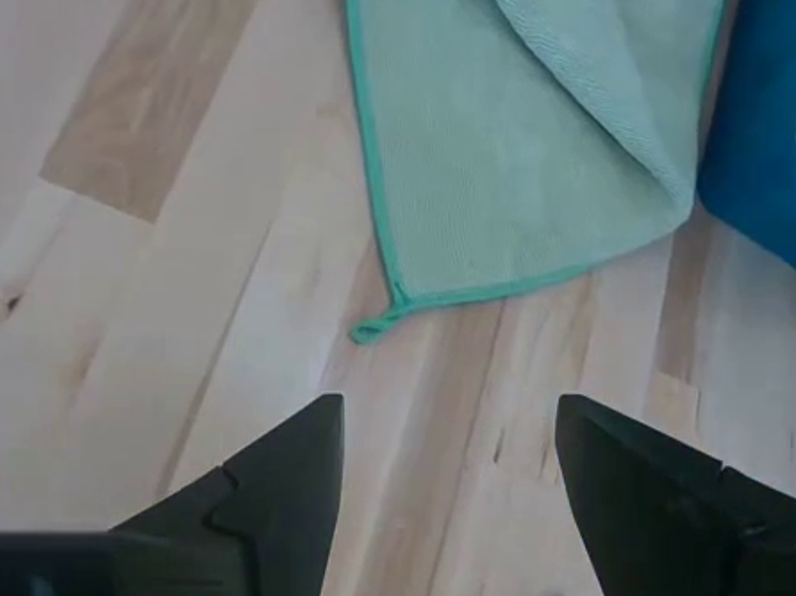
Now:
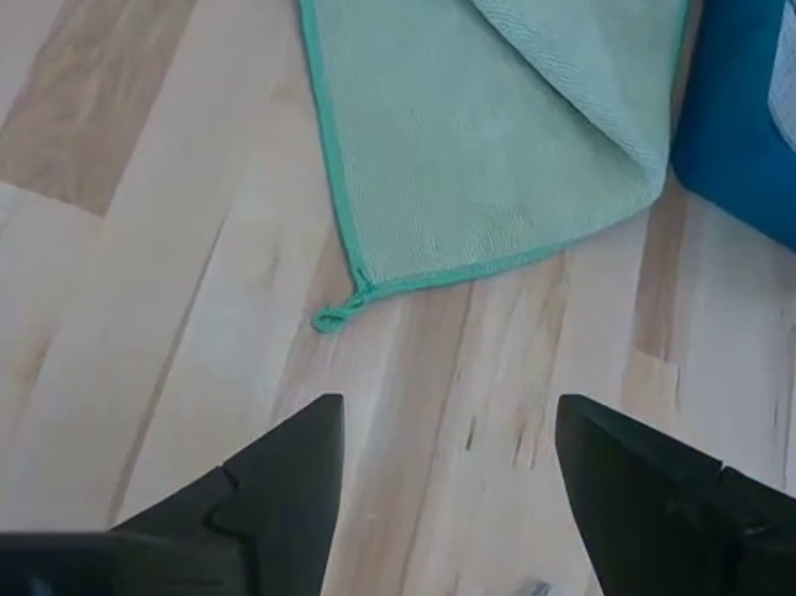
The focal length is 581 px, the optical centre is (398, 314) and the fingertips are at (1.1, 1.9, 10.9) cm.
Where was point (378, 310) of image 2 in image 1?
[413, 323]
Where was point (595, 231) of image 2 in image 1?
[622, 253]
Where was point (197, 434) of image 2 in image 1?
[235, 440]
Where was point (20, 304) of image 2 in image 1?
[71, 306]
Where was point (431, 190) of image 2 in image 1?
[466, 207]
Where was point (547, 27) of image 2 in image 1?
[582, 53]
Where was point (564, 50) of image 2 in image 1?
[599, 76]
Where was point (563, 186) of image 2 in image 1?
[593, 209]
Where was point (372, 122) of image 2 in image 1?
[412, 139]
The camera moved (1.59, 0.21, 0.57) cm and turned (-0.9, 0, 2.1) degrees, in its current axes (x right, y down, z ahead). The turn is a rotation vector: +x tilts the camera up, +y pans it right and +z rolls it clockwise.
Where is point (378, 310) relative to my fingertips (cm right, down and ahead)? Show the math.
Match in image 1: (413, 323)
Lens distortion: small
Corrected for the turn = (413, 323) rotated by (0.9, 0, -2.1) degrees = (413, 313)
Parallax in x = 413 − 378 = 35 px
Pixels from centre = 413 − 398 = 15 px
Depth = (focal length × move right − pixels from centre × move ahead) ÷ parallax = (581 × 1.59 − 15 × 0.57) ÷ 35 = (923.79 − 8.55) ÷ 35 = 915.24 ÷ 35 = 26.1 cm
Right of the camera = (x − centre x) × depth ÷ focal length = (378 − 398) × 26.1 ÷ 581 = -0.9 cm
Down from the camera = (y − centre y) × depth ÷ focal length = (310 − 314) × 26.1 ÷ 581 = -0.2 cm
From the fingertips = (right, down, depth) − fingertips = (-0.9, -0.2, 26.1) − (1.1, 1.9, 10.9) = (-2.0, -2.1, 15.2) cm
Between the fingers? no
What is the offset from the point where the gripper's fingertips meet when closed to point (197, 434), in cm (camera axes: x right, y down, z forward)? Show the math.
Match in image 1: (235, 440)
Lens distortion: small
Corrected for the turn = (235, 440) rotated by (0.9, 0, -2.1) degrees = (240, 436)
Parallax in x = 240 − 197 = 43 px
Pixels from centre = 240 − 398 = -158 px
Depth = (focal length × move right − pixels from centre × move ahead) ÷ parallax = (581 × 1.59 − (-158) × 0.57) ÷ 43 = (923.79 − (-90.06)) ÷ 43 = 1013.85 ÷ 43 = 23.6 cm
Right of the camera = (x − centre x) × depth ÷ focal length = (197 − 398) × 23.6 ÷ 581 = -8.2 cm
Down from the camera = (y − centre y) × depth ÷ focal length = (434 − 314) × 23.6 ÷ 581 = 4.9 cm
From the fingertips = (right, down, depth) − fingertips = (-8.2, 4.9, 23.6) − (1.1, 1.9, 10.9) = (-9.3, 3.0, 12.7) cm
Between the fingers? no
